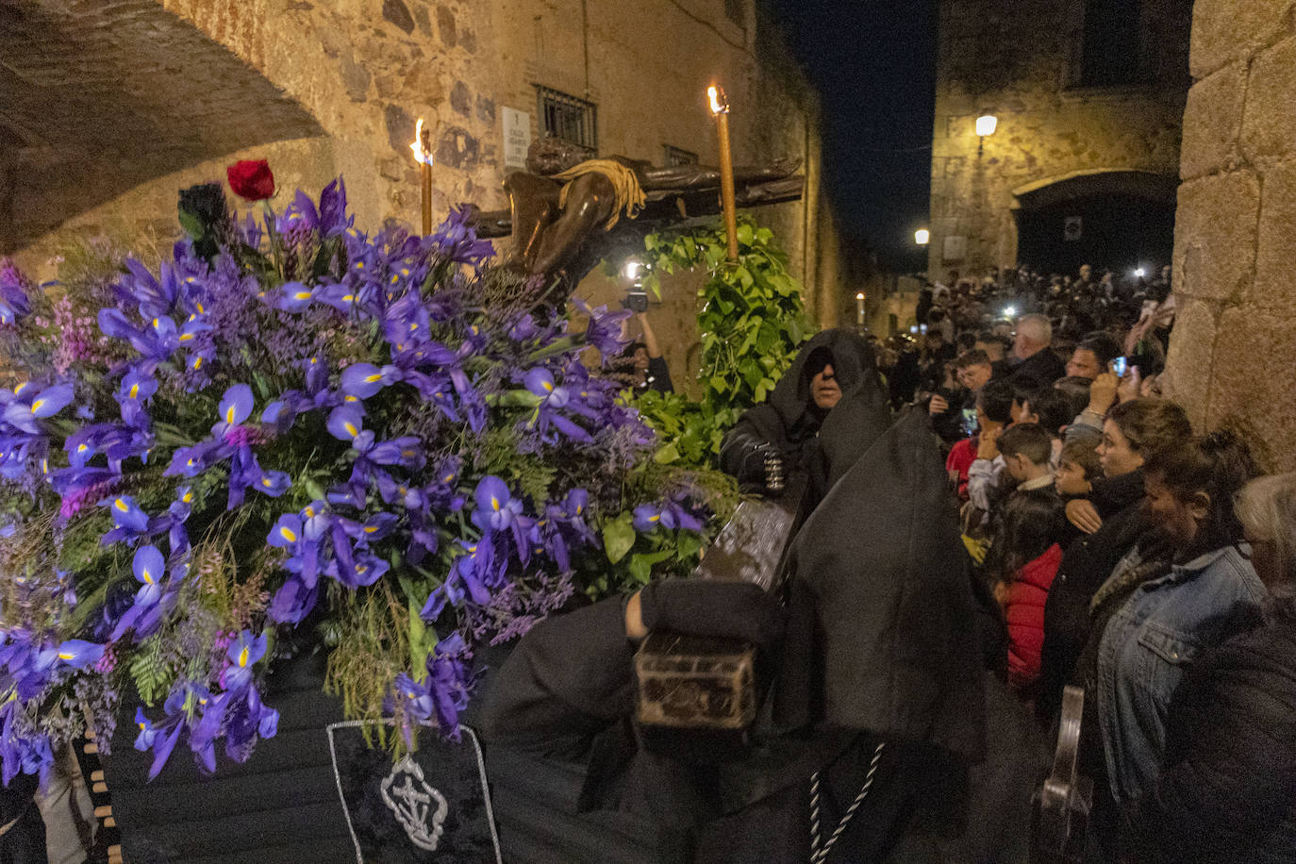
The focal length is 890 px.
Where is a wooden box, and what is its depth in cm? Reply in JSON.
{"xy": [695, 682], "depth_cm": 118.7}
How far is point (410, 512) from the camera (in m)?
1.46
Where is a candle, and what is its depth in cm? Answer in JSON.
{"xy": [724, 166], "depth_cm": 233.2}
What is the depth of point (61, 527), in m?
1.43
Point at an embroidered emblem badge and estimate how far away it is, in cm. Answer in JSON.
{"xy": [415, 804], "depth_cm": 159.1}
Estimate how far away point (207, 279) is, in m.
1.44
